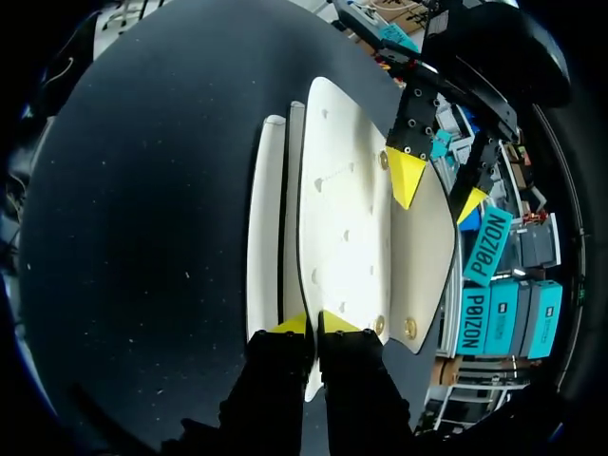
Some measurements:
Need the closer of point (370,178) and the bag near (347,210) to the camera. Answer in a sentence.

Point (370,178) and the bag near (347,210) differ in depth, and the closer of them is the bag near (347,210).

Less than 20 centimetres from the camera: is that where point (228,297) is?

yes

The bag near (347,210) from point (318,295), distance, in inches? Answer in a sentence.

In the real scene, the bag near (347,210) and point (318,295) are separated by 2.2 inches, point to point.

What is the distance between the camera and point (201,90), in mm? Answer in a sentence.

The depth of point (201,90) is 118 millimetres.

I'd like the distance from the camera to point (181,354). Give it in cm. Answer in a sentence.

From the viewpoint of this photo, point (181,354) is 9.2 centimetres away.

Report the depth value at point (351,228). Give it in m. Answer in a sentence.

Point (351,228) lies at roughly 0.130 metres from the camera.

